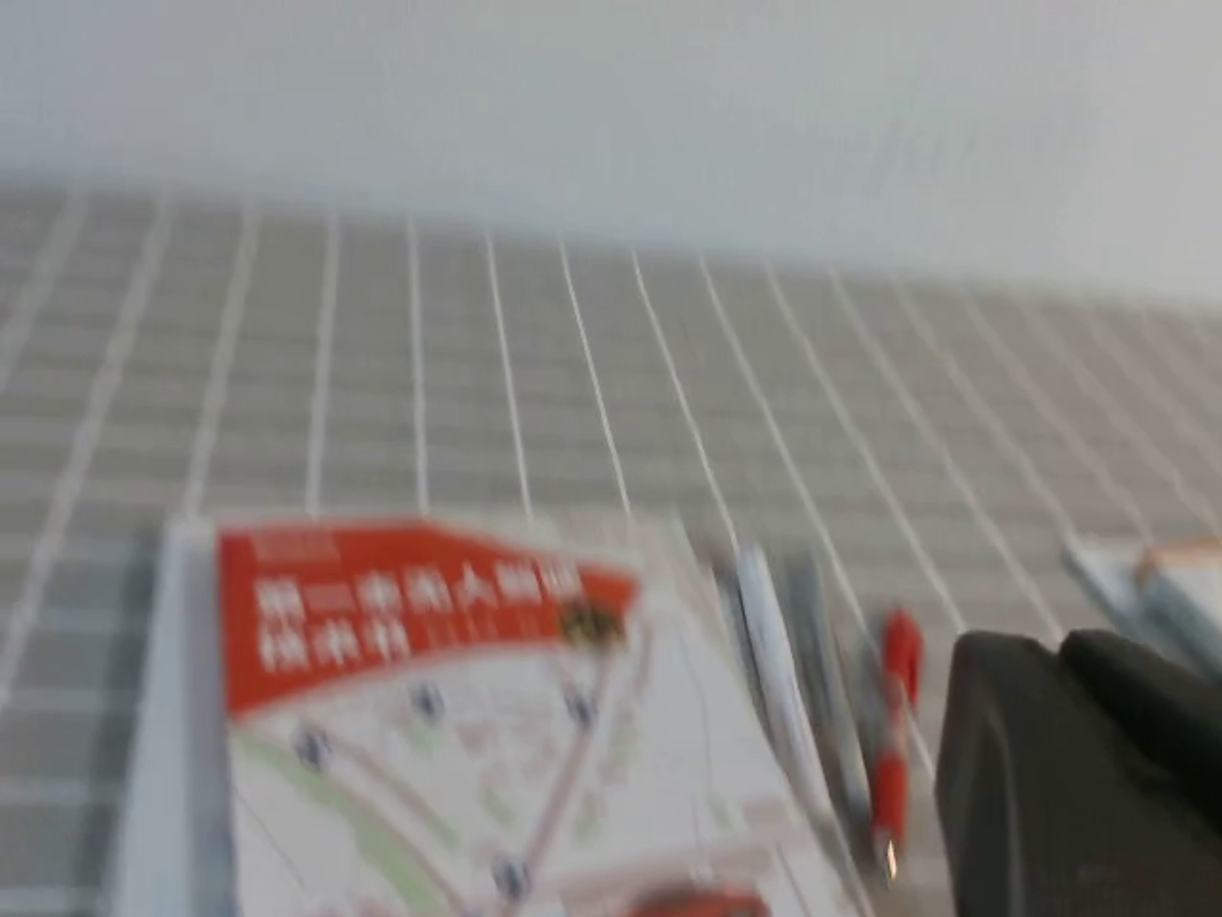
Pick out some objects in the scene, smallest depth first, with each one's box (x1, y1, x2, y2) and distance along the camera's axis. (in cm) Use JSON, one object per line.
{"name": "red and white book", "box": [218, 518, 855, 917], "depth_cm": 37.1}
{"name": "red pen", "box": [873, 608, 924, 883], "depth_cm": 48.5}

